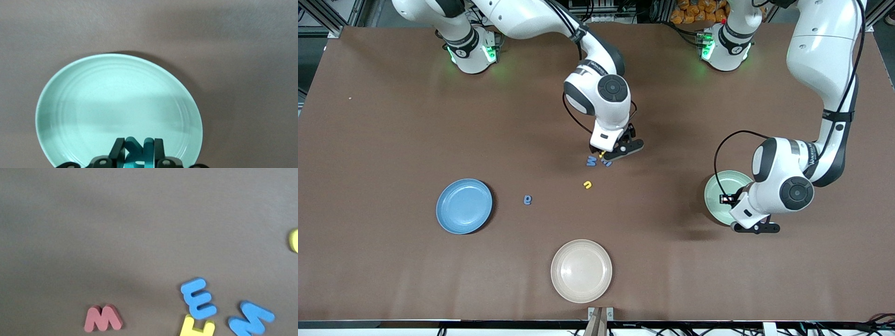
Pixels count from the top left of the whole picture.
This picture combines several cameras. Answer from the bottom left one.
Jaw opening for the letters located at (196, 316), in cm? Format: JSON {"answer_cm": 2.4}
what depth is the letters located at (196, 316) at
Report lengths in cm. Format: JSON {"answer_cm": 24.9}
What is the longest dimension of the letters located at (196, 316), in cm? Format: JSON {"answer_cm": 3.8}
